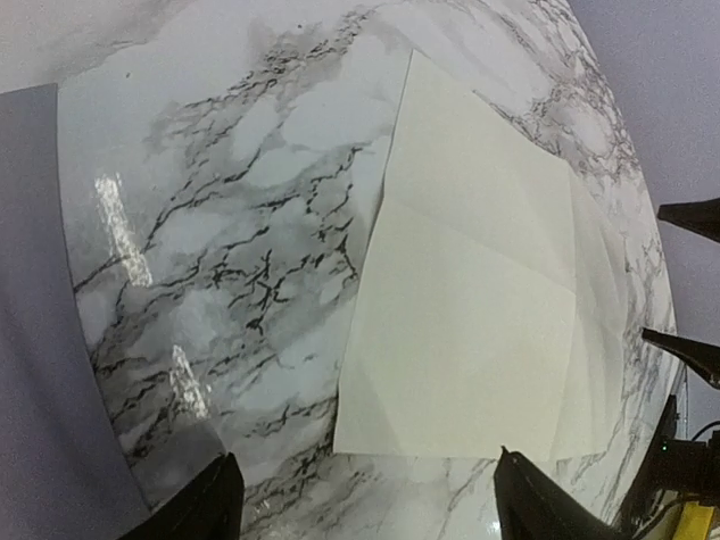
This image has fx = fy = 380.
Quick one: depth of the point at (432, 247), in centimetres?
16.0

Which is closest to the camera between the point at (402, 521) and the point at (670, 272)?
point at (402, 521)

Can you tell how far the point at (404, 442) is from the camera, in centimetres?
14.0

What is the distance between the camera and the point at (106, 73), in centimetres?
9.7

Estimate depth: the point at (160, 496). Give it in centimetres.
9.2

What's the camera depth reading for the point at (555, 498), in centimetres?
6.3

Work out how far the point at (404, 442) is from the point at (555, 498). Give it in centimetres.
8.3

